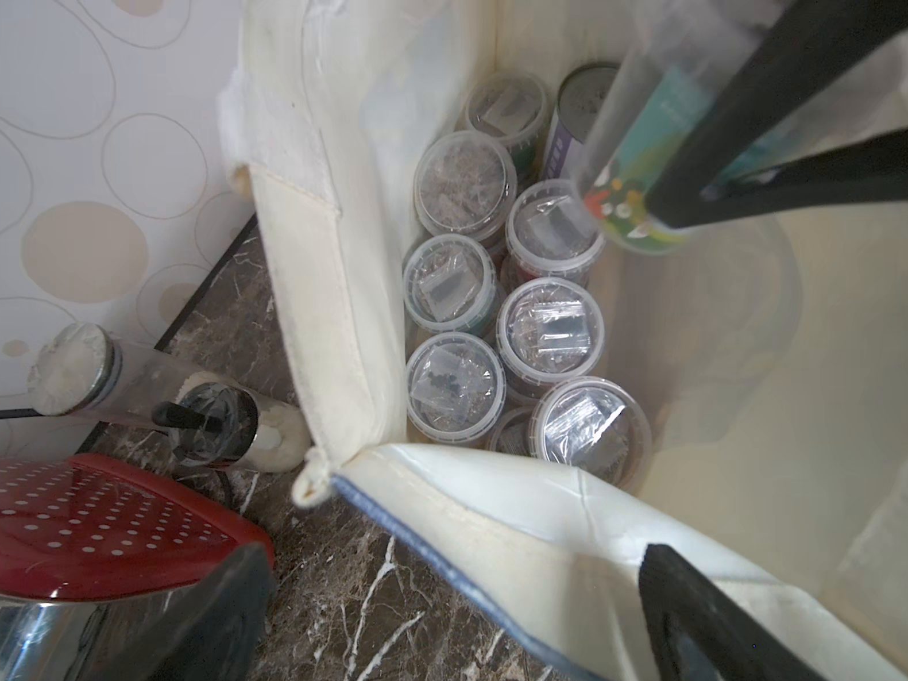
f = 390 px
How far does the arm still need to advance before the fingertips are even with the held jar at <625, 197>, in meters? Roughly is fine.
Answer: 0.07 meters forward.
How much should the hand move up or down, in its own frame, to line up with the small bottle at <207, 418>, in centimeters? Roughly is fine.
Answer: The gripper should go 10 centimeters down.
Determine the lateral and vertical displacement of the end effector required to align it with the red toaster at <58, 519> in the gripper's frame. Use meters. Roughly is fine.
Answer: Shift 0.27 meters left and 0.13 meters down.
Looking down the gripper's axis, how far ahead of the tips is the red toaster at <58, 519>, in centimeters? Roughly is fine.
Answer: About 12 centimeters, forward only.
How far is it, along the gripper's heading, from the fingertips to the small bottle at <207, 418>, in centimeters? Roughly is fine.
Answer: It's 18 centimeters.
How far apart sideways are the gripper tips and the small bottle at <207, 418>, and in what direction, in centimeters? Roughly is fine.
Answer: 19 centimeters left or so.
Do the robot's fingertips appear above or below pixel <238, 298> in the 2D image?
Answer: The robot's fingertips appear below pixel <238, 298> in the 2D image.
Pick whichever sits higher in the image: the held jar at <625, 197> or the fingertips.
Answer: The held jar at <625, 197> is higher in the image.
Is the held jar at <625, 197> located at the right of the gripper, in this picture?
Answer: yes
